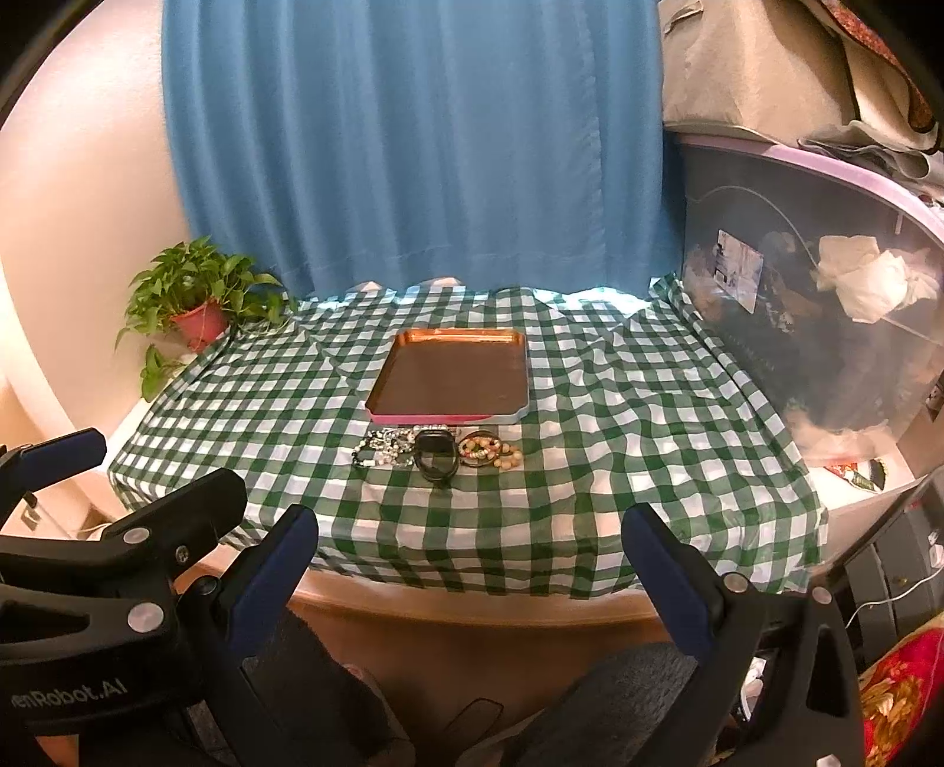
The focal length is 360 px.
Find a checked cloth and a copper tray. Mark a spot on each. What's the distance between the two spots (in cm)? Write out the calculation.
Checked cloth: pixel (643, 408), depth: about 49.8 cm
Copper tray: pixel (454, 376), depth: about 61.7 cm
Difference in the image plane: about 29.1 cm
Depth difference = 61.7 - 49.8 = 11.9 cm
Straight-line distance = sqrt(difference in the image plane^2 + depth difference^2) = sqrt(29.1^2 + 11.9^2) = 31.4 cm
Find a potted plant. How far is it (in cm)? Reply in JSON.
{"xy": [194, 288], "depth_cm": 65.5}
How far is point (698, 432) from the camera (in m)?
0.466
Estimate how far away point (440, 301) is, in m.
0.845
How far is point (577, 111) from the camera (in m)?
0.528
